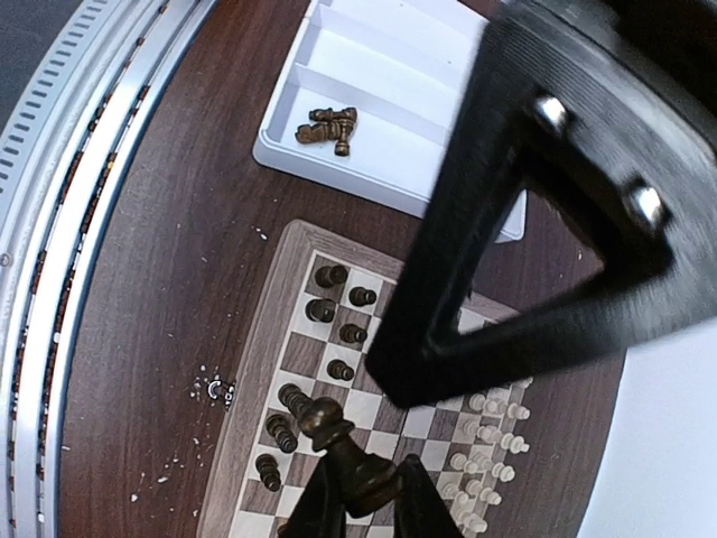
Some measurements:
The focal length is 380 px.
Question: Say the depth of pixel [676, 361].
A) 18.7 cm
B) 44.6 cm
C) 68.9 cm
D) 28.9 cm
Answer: B) 44.6 cm

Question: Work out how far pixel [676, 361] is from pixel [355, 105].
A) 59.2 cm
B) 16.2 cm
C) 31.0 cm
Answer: A) 59.2 cm

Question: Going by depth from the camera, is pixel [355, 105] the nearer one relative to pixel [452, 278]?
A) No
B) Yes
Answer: A) No

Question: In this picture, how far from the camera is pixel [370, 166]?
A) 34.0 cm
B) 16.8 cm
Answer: A) 34.0 cm

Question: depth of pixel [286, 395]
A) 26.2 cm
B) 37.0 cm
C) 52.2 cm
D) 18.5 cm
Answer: A) 26.2 cm

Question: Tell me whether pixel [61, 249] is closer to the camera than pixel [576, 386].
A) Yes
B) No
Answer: A) Yes

